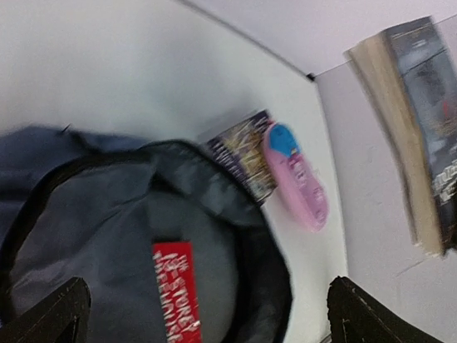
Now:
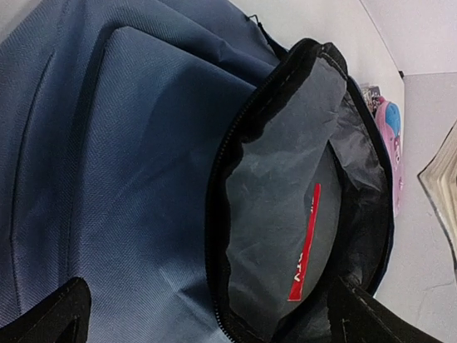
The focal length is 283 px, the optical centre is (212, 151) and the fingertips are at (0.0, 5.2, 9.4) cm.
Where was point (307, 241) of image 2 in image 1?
[186, 294]
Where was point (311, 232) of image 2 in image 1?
[192, 285]
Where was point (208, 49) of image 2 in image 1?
[18, 186]
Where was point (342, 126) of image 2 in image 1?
[196, 184]
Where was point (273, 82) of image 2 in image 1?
[17, 223]
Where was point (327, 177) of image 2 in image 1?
[203, 230]
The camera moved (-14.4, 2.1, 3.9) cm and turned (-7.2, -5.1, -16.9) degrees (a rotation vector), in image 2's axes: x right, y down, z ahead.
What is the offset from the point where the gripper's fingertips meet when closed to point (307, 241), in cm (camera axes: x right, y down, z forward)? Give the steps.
Match in image 1: (186, 294)
Lens distortion: too large to triangulate
Depth ≈ 27.8 cm
Right of the camera ≈ 10.0 cm
Down from the camera ≈ 9.5 cm
From the fingertips = (right, down, depth) − fingertips = (10.0, 9.5, 27.8) − (0.0, 5.2, 9.4) = (10.0, 4.3, 18.4) cm
Would closing now pinch that exact spot? no
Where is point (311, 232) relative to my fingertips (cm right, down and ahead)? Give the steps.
Match in image 1: (192, 285)
Lens distortion: too large to triangulate
Depth ≈ 28.4 cm
Right of the camera ≈ 10.6 cm
Down from the camera ≈ 8.7 cm
From the fingertips = (right, down, depth) − fingertips = (10.6, 8.7, 28.4) − (0.0, 5.2, 9.4) = (10.6, 3.5, 19.0) cm
Would closing now pinch that exact spot? no
